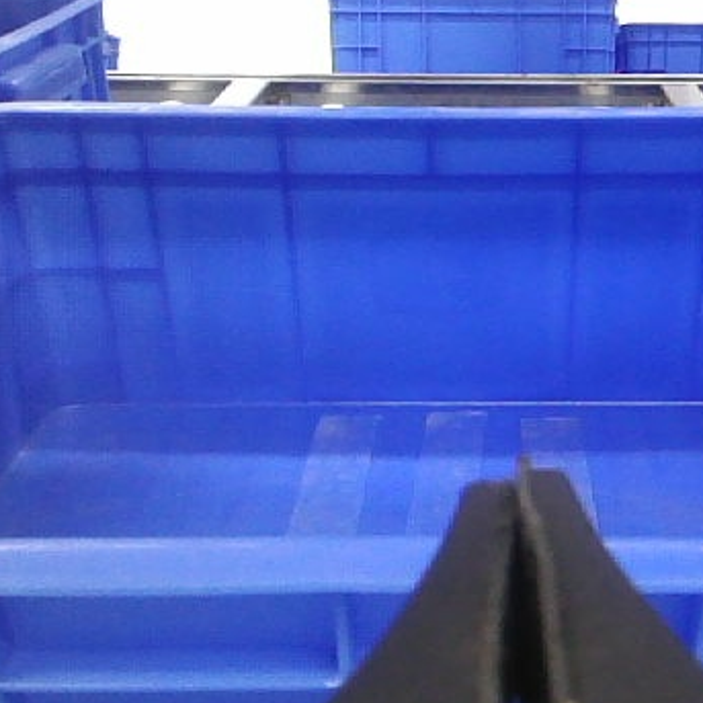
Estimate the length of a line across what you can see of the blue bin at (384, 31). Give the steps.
Physical span: about 42.6 cm
Edges: (332, 31), (615, 33)
Span in the image = sqrt((615 - 332)^2 + (33 - 31)^2) = 283 px
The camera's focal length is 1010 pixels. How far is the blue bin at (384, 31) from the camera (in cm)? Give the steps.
Depth = focal length * physical span / span in the image = 1010 * 42.6 / 283 = 152.0 cm
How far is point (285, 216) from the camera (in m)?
0.49
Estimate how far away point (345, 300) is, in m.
0.51
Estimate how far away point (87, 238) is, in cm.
49.1
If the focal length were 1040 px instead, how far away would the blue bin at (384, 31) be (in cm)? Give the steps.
Depth = focal length * physical span / span in the image = 1040 * 42.6 / 283 = 156.6 cm
